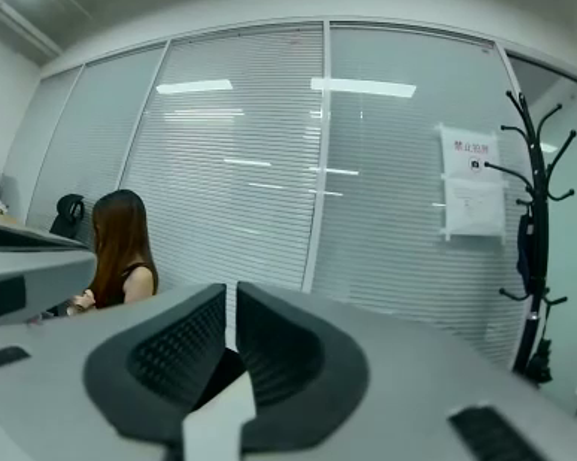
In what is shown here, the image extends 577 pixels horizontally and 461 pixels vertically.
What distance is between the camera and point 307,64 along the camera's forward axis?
93.9 cm

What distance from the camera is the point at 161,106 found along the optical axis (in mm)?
1006

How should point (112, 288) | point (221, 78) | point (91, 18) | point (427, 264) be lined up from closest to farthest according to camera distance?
point (112, 288)
point (427, 264)
point (221, 78)
point (91, 18)

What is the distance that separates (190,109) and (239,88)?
0.293 metres

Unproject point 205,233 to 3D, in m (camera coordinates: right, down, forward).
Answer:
(-0.362, 0.023, 0.956)

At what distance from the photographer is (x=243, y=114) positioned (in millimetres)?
960

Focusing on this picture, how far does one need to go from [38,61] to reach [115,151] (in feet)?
8.403

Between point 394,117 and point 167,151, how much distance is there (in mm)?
1110

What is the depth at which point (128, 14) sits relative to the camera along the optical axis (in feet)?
3.538

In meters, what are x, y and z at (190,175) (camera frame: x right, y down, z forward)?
(-0.463, -0.252, 0.973)

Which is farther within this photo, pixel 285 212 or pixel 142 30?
pixel 142 30

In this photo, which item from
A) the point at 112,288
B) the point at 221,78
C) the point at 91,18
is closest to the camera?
the point at 112,288

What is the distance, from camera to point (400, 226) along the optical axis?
896 millimetres

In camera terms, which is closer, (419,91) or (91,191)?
(419,91)

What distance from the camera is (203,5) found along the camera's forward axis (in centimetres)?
100.1

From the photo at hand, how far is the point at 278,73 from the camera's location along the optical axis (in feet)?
3.119

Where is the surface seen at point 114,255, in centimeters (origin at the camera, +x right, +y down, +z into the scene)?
(-62.1, 12.7, 68.1)

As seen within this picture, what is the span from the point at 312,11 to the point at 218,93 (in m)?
0.765

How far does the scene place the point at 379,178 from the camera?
906 millimetres

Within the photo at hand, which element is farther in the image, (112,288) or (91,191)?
(91,191)

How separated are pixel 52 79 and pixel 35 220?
1.636 m

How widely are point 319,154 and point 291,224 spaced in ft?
1.037

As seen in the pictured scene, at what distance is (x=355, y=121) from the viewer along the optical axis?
3.011 ft
